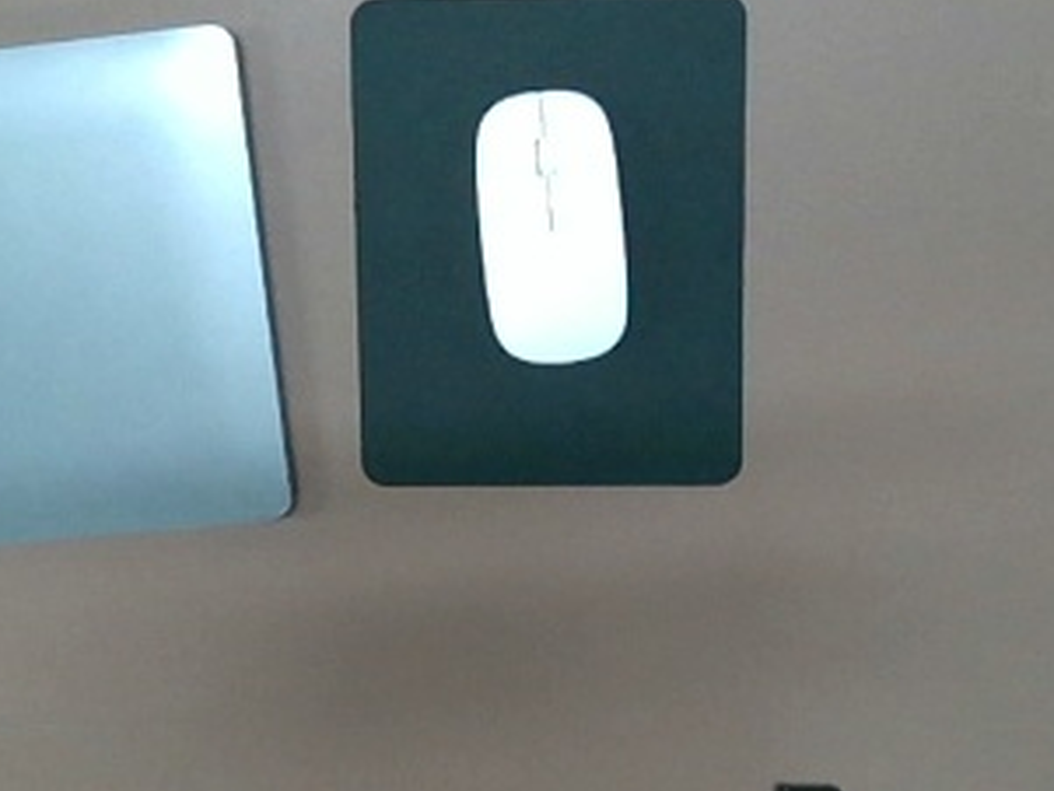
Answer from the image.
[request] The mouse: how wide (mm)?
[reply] 58
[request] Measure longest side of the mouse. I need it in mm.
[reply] 112
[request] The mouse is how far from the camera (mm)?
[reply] 562
